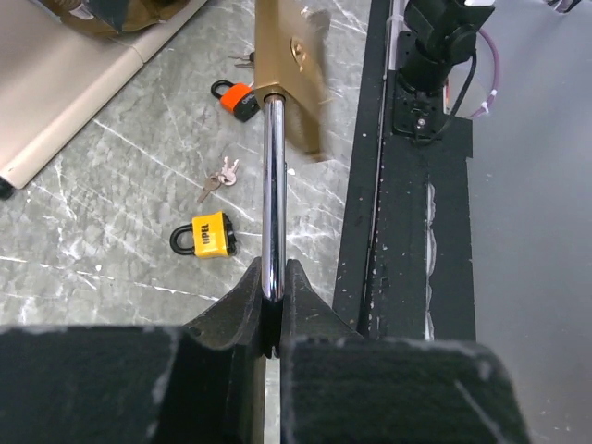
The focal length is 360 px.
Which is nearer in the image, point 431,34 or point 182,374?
point 182,374

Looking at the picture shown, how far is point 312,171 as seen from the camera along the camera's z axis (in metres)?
0.457

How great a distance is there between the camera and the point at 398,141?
483mm

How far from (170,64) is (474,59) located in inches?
16.26

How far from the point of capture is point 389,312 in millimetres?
392

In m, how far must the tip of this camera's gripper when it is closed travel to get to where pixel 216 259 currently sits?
0.265

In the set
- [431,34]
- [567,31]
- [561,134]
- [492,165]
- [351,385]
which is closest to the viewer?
[351,385]

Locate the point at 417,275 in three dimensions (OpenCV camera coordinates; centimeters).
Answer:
(13.9, 5.8, 41.0)

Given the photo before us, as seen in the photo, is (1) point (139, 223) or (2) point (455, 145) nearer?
(1) point (139, 223)

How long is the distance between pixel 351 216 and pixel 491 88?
0.315m

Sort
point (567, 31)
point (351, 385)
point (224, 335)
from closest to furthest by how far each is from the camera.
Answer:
1. point (351, 385)
2. point (224, 335)
3. point (567, 31)

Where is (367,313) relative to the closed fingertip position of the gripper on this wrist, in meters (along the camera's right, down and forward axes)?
(0.085, 0.079, 0.243)

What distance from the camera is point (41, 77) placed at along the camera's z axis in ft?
1.469

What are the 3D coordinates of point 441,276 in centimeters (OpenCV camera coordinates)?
(16.7, 5.9, 41.1)

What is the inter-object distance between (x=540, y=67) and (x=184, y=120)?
1.815 ft

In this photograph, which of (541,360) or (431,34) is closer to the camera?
(541,360)

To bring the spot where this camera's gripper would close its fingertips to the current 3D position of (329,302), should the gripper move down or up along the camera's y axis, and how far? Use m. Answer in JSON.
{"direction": "down", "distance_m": 0.066}

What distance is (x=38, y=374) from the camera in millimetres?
33

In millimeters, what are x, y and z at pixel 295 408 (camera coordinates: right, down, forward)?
(0, 16, 31)

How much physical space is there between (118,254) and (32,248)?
0.092 m

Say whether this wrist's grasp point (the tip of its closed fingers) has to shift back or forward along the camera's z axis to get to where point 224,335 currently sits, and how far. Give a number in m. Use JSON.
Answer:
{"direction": "back", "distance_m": 0.075}

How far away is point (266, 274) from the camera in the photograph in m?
0.112

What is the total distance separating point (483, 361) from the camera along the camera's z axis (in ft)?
0.116

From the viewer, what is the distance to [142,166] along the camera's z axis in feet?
1.439

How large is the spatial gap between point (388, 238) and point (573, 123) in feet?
1.168

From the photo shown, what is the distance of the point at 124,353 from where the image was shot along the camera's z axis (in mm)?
34

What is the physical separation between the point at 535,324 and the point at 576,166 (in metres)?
0.246
